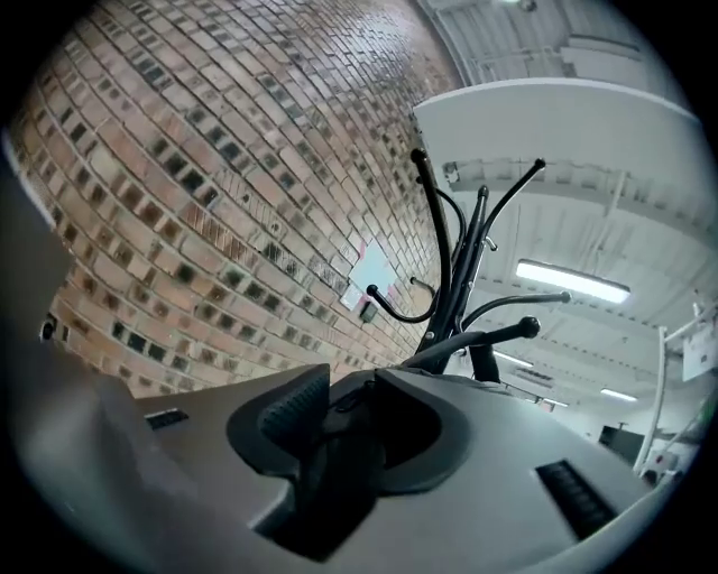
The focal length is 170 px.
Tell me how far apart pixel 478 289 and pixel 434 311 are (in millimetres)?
2499

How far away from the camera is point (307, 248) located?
51.9cm

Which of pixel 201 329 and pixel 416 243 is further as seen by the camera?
pixel 416 243

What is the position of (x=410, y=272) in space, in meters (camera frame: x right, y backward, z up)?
(0.322, -0.983, 0.072)

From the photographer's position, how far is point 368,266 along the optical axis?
0.725 metres

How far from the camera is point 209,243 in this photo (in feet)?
1.081

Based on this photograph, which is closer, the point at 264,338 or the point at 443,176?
the point at 264,338

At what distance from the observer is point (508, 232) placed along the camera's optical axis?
1297mm

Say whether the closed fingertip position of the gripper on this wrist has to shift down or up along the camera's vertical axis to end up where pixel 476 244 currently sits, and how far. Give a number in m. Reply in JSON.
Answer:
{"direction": "up", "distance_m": 0.124}

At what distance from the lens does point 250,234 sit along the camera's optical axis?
1.296 ft

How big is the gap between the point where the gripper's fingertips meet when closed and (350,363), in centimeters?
77.3

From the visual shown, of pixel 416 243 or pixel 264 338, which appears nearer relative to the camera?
pixel 264 338

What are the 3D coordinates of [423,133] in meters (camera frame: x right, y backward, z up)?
(0.409, -0.784, 0.919)

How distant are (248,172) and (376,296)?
445 mm

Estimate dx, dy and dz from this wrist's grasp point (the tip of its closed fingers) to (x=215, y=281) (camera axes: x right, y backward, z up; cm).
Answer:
(-35.0, -25.3, 6.1)

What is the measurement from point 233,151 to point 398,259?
2.630 ft

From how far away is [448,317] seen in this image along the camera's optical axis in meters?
0.220

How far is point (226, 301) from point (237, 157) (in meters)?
0.376

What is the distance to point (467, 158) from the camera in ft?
2.603

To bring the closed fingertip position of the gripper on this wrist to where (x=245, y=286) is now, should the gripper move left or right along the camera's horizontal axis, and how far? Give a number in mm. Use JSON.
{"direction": "left", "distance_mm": 297}

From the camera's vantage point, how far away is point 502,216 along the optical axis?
4.005 feet

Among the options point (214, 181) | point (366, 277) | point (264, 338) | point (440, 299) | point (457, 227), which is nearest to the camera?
point (440, 299)

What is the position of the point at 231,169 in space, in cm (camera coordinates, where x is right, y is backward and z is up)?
(-31.0, -31.6, 28.8)

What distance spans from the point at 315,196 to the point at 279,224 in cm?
14.9

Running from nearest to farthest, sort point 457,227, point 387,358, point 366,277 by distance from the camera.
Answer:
point 366,277
point 387,358
point 457,227

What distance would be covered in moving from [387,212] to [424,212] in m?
0.374

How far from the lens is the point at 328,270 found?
0.590 m
